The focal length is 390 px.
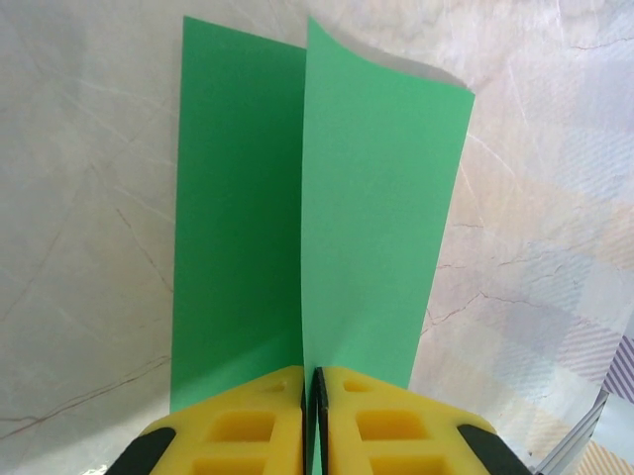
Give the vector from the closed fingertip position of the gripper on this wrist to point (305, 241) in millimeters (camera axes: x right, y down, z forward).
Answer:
(-2, -34, 9)

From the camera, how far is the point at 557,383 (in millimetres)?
335

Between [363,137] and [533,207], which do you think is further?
[533,207]

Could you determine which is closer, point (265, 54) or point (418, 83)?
point (265, 54)

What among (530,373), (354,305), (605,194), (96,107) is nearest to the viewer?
(96,107)

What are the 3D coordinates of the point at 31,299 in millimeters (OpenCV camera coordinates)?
(-50, 11, 68)

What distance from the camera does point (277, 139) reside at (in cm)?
8.8

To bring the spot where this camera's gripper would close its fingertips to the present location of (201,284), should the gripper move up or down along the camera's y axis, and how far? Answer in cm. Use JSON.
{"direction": "up", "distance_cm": 2.5}

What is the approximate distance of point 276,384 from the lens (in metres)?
0.079

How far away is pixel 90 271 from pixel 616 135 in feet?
0.921

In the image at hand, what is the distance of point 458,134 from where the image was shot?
0.128 meters

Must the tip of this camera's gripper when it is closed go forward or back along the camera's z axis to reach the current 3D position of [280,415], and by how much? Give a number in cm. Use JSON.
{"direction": "back", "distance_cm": 2.6}

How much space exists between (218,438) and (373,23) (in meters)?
0.098

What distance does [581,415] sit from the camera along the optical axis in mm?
469

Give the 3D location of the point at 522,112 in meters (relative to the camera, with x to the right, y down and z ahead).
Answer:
(0.084, -0.050, 0.153)

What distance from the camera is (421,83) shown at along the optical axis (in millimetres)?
110

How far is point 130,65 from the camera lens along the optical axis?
0.217ft

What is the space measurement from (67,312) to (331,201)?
2.52 inches

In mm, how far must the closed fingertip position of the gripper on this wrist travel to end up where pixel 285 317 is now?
21

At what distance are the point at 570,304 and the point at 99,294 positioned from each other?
0.311m

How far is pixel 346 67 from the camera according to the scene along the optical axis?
93 millimetres

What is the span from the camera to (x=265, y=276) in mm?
98

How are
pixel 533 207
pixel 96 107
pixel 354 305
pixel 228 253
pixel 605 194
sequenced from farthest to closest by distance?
pixel 605 194 > pixel 533 207 > pixel 354 305 > pixel 228 253 > pixel 96 107

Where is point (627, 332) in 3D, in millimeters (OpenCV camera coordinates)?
(414, 122, 504)

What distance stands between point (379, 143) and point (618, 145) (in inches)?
8.54

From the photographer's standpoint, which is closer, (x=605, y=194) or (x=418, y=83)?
(x=418, y=83)
